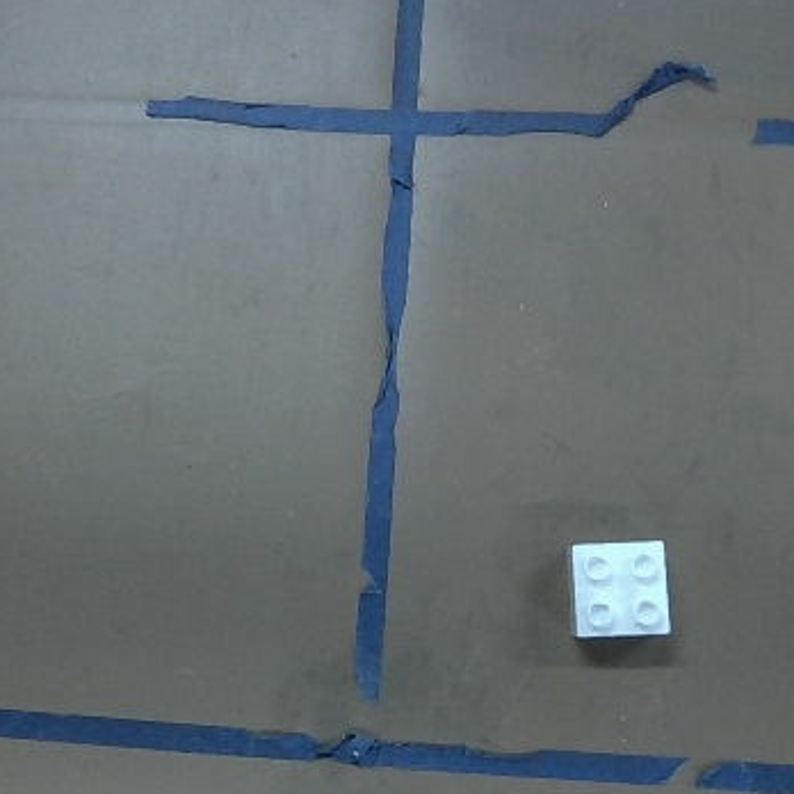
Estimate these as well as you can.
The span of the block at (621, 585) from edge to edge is 3.3 cm.
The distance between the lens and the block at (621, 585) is 36.4 cm.
